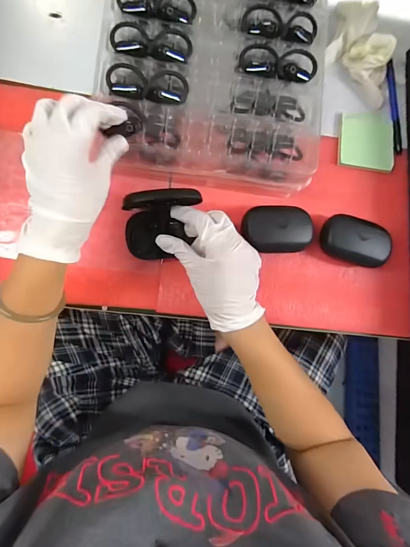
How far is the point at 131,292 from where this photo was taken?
403 millimetres

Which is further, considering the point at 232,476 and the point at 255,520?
the point at 232,476

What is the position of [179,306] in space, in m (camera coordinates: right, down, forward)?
(-0.033, 0.038, 0.404)

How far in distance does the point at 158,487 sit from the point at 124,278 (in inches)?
8.58

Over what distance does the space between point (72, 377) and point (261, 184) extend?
1.343ft

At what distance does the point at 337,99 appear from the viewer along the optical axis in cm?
45.5

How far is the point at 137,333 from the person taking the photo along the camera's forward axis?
0.597m

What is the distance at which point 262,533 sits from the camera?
0.885 feet

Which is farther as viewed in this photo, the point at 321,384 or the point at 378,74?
the point at 321,384

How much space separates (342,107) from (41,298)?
0.458 meters

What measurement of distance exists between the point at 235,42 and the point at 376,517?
1.602ft

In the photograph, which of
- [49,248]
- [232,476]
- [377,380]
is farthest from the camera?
[377,380]

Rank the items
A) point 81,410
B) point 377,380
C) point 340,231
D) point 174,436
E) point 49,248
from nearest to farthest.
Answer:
point 49,248 → point 174,436 → point 340,231 → point 81,410 → point 377,380

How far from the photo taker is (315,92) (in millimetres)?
372

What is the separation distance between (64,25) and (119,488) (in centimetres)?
52.8

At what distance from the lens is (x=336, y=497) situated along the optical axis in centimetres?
33.9

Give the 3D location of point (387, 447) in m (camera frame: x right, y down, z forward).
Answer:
(0.593, 0.562, 1.159)

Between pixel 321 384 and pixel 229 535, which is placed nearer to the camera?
pixel 229 535

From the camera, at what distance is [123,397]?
487 millimetres

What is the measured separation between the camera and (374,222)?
43.1cm

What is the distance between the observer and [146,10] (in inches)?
13.10

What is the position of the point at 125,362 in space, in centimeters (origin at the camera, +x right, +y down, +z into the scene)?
(-13.6, 14.7, 55.5)

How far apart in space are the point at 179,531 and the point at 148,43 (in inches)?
17.41
